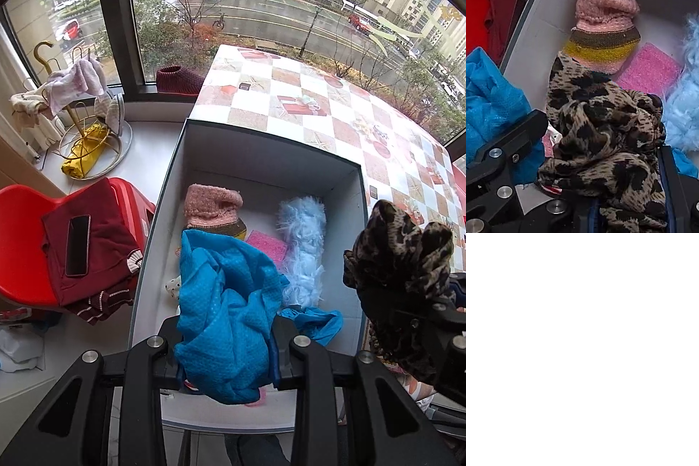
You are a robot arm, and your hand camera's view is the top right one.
<question>the pink striped knit sock at (605, 29) or the leopard-print cloth at (608, 136) nearer to camera</question>
<answer>It's the leopard-print cloth.</answer>
<question>the pink sponge at (650, 76) or the spot at pixel (585, 175) nearer to camera</question>
<answer>It's the spot at pixel (585, 175).</answer>
<question>the spot at pixel (519, 132) or the spot at pixel (470, 44) nearer to camera</question>
<answer>It's the spot at pixel (519, 132).</answer>
<question>the spot at pixel (507, 166) or the spot at pixel (508, 211) nearer to camera</question>
<answer>It's the spot at pixel (508, 211).</answer>
<question>the spot at pixel (518, 126) or the spot at pixel (626, 24) nearer to camera</question>
<answer>It's the spot at pixel (518, 126).</answer>
